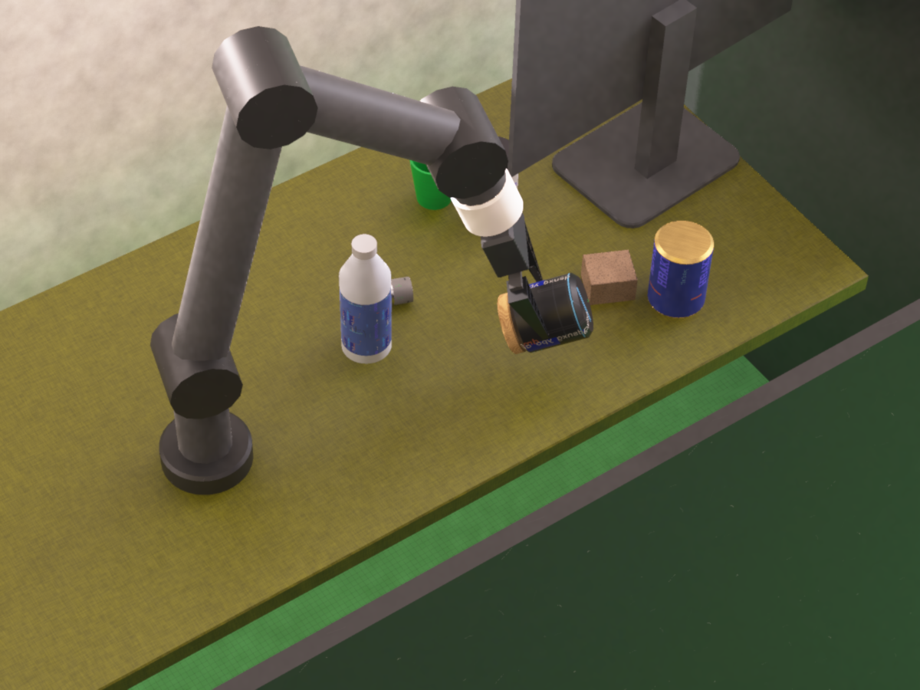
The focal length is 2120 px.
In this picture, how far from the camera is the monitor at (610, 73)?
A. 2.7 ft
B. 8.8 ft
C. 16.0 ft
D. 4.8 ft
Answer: B
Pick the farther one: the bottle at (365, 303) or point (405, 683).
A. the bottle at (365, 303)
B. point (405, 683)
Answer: A
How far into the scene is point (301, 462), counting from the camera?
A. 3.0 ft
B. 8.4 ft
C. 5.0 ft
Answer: B
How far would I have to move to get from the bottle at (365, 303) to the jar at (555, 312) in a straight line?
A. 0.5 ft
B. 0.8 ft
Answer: B
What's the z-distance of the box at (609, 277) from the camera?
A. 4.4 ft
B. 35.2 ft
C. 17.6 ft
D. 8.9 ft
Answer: D
